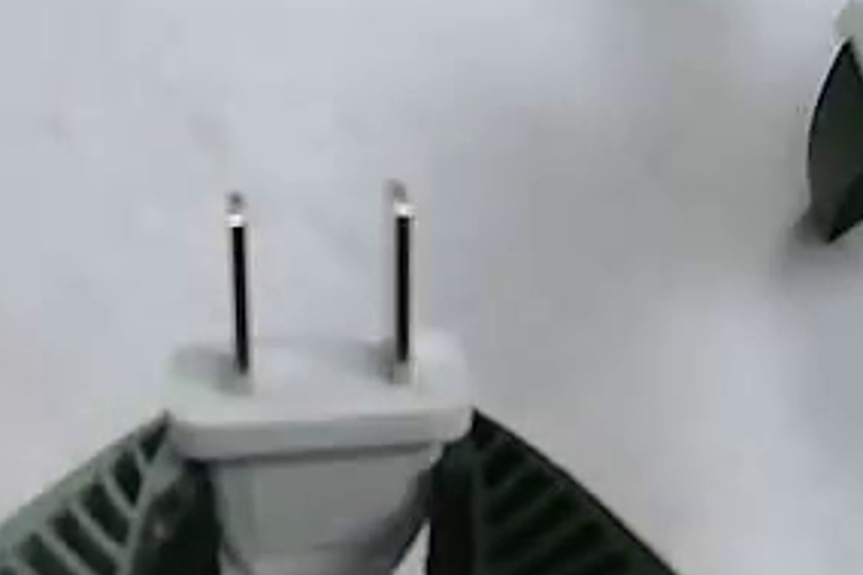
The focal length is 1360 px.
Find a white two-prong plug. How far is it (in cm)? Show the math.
Position in the image: (316, 437)
Opposite edges: (216, 498), (471, 409)
Size in pixels = sqrt((471 - 216)^2 + (498 - 409)^2) = 270 px
Real size ≈ 2.4 cm
Depth = focal length * real size / size in pixels = 1360 * 2.4 / 270 = 12.1 cm
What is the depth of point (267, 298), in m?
0.326
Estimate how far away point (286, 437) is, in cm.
11.7
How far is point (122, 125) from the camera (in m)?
0.335
